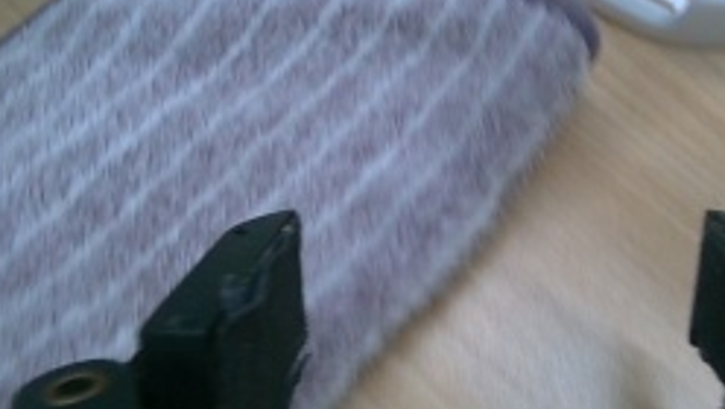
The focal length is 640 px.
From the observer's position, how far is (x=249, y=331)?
7.7 centimetres

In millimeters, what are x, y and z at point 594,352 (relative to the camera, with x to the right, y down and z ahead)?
(49, 31, 129)

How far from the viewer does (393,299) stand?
131 mm

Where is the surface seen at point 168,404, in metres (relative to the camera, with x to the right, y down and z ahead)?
(-0.020, 0.021, 0.070)

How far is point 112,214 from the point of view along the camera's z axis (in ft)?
0.506

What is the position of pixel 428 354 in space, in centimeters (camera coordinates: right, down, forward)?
(1.4, 3.3, 13.6)

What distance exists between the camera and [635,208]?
0.466ft

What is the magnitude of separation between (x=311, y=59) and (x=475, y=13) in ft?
0.140

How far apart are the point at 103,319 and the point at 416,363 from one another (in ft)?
0.218

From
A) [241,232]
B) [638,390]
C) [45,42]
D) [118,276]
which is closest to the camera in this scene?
[241,232]

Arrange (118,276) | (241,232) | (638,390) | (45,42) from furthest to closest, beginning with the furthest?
(45,42)
(118,276)
(638,390)
(241,232)

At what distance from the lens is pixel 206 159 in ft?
0.511

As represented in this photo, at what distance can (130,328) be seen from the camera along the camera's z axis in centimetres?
13.9

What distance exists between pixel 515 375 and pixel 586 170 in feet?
0.174

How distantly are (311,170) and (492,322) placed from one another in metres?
0.053

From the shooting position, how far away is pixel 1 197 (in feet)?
0.535

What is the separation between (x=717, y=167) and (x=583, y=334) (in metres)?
0.054

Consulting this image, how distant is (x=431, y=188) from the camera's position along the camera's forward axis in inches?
5.45

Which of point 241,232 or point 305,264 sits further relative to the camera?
point 305,264

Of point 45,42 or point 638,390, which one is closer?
point 638,390

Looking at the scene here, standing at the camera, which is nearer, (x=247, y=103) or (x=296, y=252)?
(x=296, y=252)

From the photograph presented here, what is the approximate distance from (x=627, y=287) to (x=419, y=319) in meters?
0.046

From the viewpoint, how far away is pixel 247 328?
7.6 centimetres
